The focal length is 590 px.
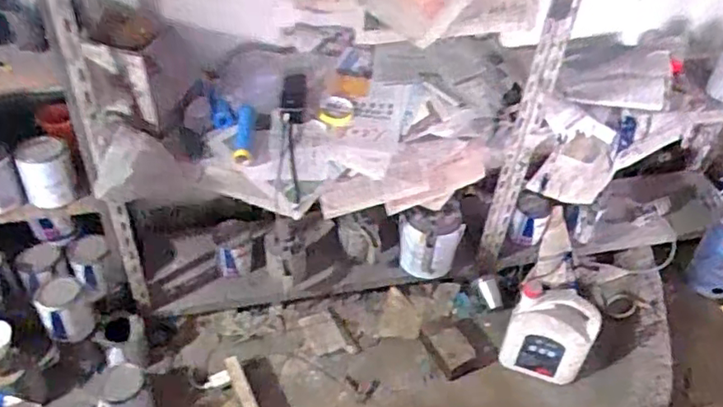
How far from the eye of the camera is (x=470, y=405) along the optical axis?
1598 mm

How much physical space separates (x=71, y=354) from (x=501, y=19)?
1.29m

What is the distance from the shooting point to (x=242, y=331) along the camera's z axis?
1.66 meters

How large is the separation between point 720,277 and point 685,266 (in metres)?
0.10

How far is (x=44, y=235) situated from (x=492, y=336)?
1.25 m

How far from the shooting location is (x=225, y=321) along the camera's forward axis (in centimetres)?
165.1

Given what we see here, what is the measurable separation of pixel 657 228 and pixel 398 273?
3.075 feet

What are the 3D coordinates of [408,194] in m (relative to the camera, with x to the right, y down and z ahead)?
(0.114, -0.023, 1.455)

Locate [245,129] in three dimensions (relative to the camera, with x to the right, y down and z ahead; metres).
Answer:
(-0.264, -0.168, 1.357)

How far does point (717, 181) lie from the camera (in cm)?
237.8

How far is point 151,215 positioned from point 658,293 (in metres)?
1.62

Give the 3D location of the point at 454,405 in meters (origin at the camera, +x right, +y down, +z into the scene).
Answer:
(0.251, 0.543, 1.596)

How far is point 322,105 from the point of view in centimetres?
143.4

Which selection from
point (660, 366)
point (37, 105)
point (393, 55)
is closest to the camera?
point (37, 105)

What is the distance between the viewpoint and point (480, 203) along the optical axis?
6.800ft

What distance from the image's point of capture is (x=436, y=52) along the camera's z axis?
56.34 inches

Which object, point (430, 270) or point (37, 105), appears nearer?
point (37, 105)

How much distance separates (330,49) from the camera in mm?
1487

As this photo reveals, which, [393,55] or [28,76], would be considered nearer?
[28,76]

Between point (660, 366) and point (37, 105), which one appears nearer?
point (37, 105)

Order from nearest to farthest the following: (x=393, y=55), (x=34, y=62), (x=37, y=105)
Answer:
1. (x=34, y=62)
2. (x=37, y=105)
3. (x=393, y=55)

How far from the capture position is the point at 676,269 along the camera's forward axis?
6.380ft

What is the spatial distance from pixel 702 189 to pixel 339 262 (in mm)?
1395
